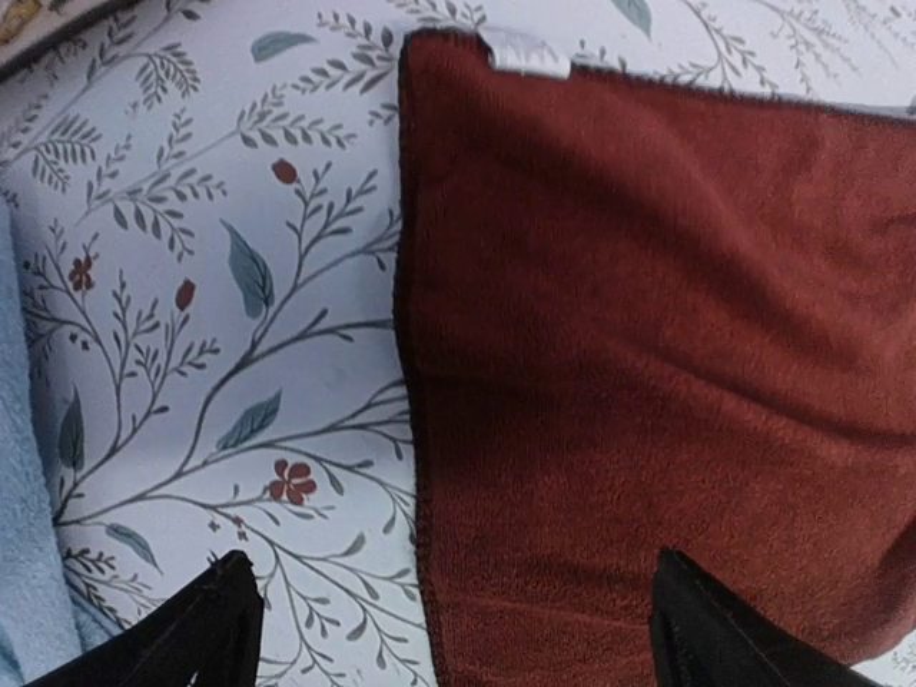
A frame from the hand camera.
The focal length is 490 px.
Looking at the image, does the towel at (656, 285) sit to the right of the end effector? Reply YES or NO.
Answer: YES
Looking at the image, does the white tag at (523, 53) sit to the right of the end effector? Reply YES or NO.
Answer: YES
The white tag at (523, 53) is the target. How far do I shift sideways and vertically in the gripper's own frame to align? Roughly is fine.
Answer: You'd move 1 inch to the right and 4 inches up.
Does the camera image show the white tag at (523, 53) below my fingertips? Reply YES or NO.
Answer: NO.
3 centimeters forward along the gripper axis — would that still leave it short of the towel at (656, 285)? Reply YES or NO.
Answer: YES
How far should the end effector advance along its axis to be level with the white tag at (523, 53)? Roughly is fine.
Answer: Still 4 inches.
